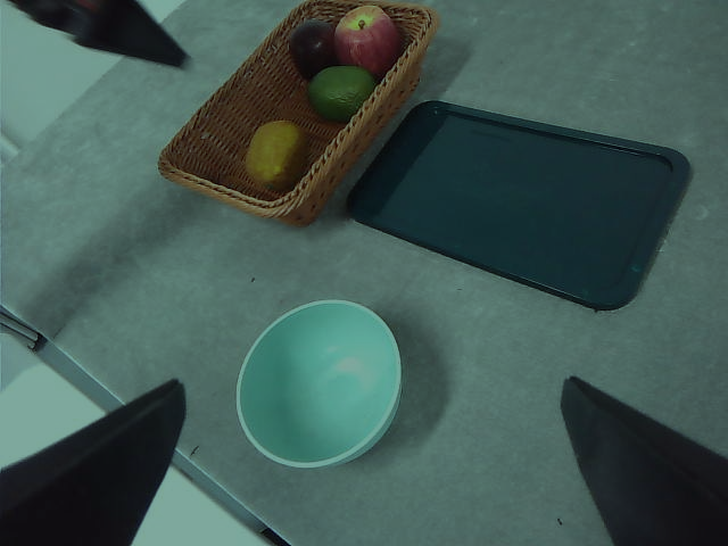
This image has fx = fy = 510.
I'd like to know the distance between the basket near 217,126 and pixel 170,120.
roughly 15.0 cm
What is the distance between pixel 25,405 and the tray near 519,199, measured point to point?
roughly 49.4 cm
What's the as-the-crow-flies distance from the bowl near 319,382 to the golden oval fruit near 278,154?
roughly 22.9 cm
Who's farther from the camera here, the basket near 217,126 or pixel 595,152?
the basket near 217,126
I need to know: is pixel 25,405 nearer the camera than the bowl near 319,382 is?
no
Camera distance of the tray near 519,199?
roughly 45.0 cm
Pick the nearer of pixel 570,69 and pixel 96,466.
pixel 96,466
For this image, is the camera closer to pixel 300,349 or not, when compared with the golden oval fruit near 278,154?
yes
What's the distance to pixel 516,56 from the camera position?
roughly 55.2 cm
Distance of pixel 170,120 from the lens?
roughly 67.2 cm
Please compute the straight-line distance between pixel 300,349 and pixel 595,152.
roughly 30.7 cm
